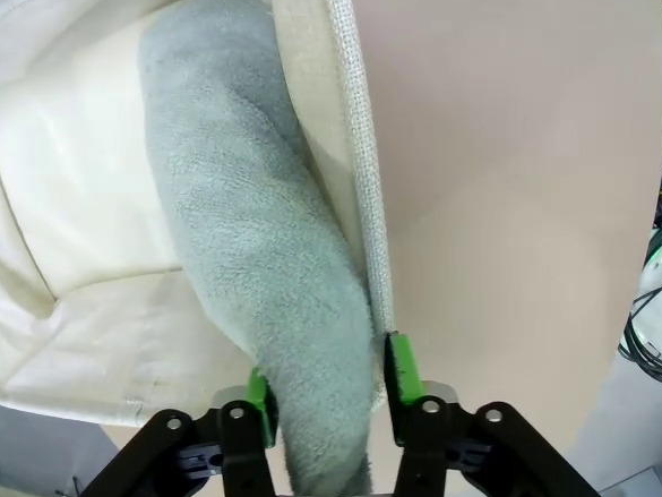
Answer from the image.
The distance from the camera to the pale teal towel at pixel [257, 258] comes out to 13.3 cm.
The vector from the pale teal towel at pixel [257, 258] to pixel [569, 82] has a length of 24.6 cm.
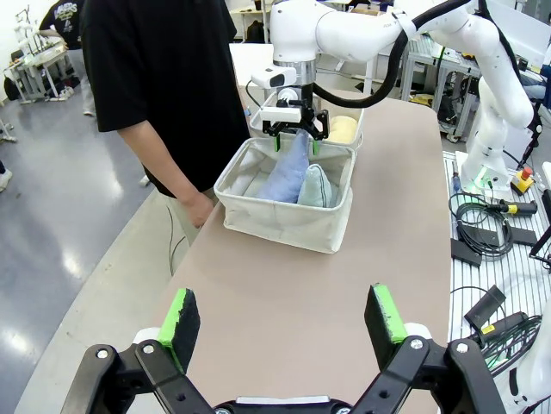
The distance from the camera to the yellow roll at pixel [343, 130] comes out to 82.6 cm.
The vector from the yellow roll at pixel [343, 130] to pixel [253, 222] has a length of 36.4 cm.
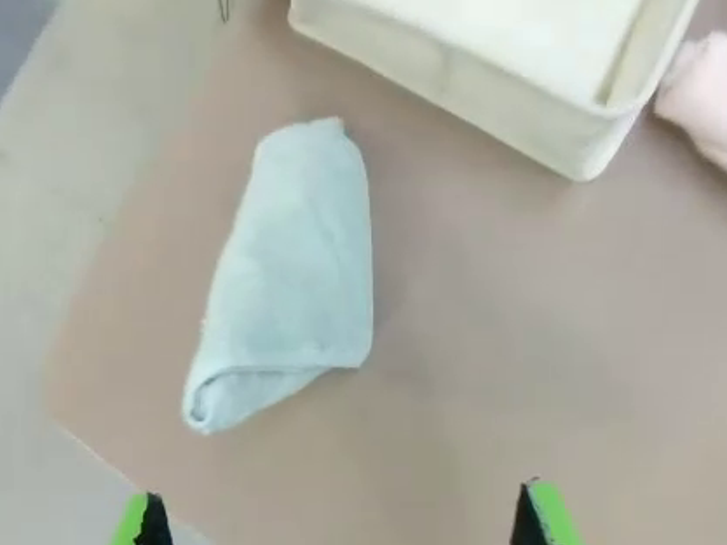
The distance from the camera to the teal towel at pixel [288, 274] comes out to 37.0 cm.
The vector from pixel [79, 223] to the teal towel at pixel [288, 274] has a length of 130.8 cm.
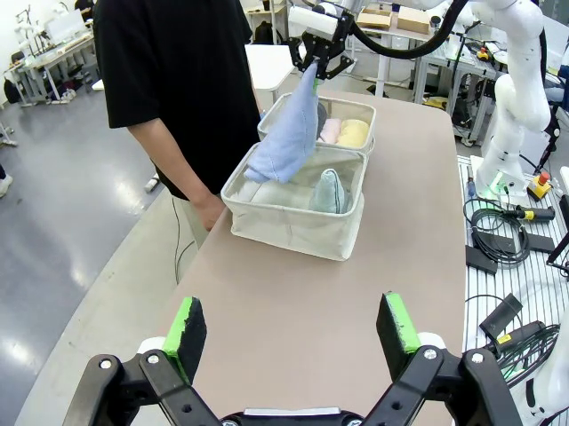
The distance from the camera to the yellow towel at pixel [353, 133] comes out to 83.0 cm.
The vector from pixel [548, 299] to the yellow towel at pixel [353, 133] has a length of 77.0 cm.
